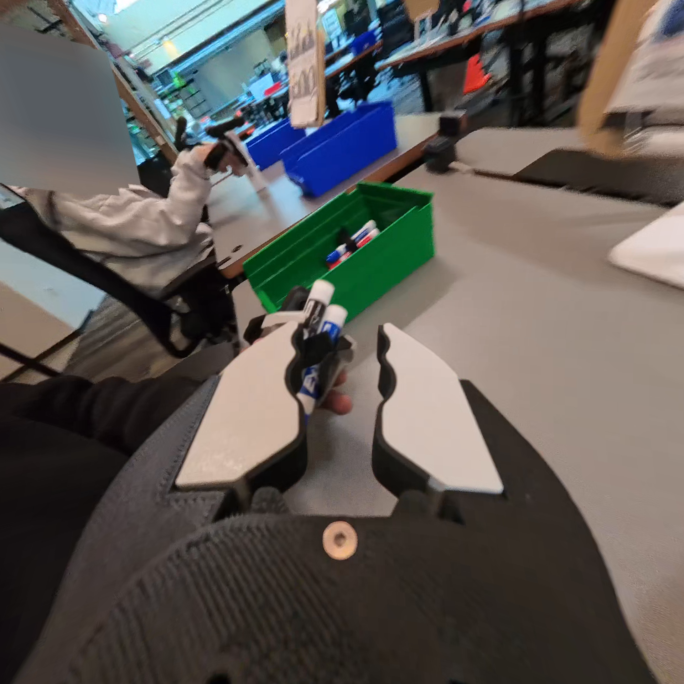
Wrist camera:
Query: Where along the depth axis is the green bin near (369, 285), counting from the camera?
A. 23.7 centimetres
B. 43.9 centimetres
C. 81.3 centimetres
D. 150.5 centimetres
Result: B
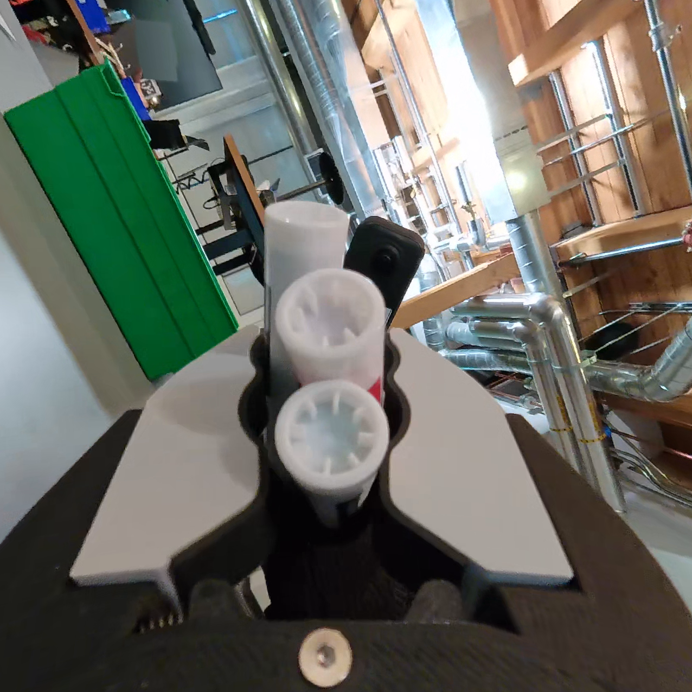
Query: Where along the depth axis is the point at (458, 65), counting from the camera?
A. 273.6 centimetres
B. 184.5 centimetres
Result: A
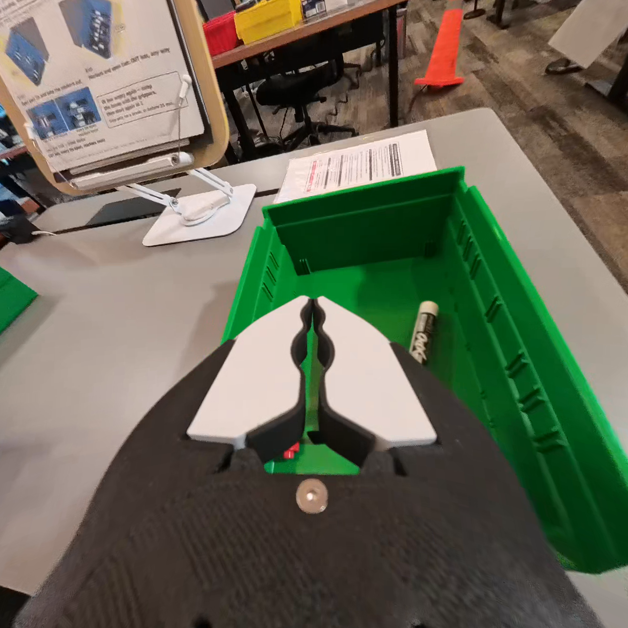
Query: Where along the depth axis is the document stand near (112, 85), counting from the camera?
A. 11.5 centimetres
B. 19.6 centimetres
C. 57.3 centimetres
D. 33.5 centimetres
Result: D
